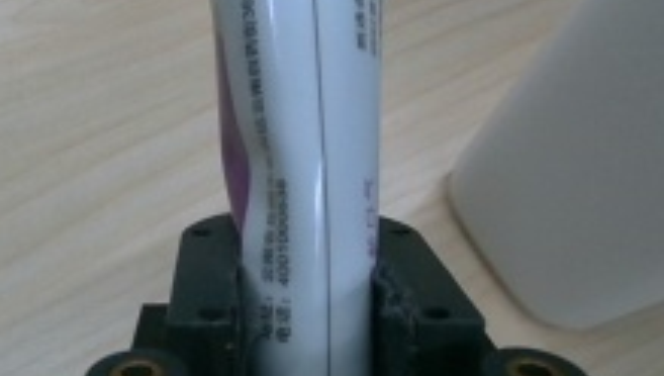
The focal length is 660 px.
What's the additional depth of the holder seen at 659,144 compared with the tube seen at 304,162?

Looks like 0.068 m.

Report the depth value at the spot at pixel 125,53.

I'd estimate 0.233 m.

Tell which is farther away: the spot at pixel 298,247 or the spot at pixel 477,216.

The spot at pixel 477,216, by depth.

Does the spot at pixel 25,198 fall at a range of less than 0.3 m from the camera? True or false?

true

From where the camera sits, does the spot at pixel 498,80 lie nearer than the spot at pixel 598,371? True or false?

false

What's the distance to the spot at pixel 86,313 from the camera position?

Looks like 0.188 m.

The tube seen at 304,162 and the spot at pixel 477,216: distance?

I get 0.143 m.

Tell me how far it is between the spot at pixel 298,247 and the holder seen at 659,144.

Close to 0.102 m.

